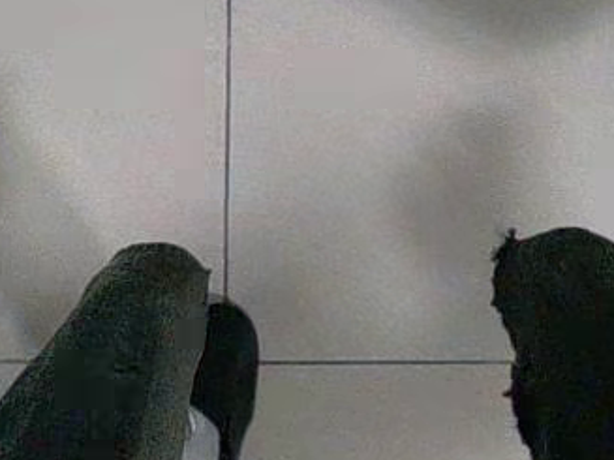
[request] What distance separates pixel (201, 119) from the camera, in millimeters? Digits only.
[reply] 649
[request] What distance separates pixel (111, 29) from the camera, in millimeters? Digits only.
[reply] 653
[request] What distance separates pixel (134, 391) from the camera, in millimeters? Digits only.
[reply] 71
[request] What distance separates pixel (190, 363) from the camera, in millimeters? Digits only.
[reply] 99
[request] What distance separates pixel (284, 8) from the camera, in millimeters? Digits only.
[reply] 657
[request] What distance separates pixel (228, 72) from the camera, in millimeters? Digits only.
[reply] 652
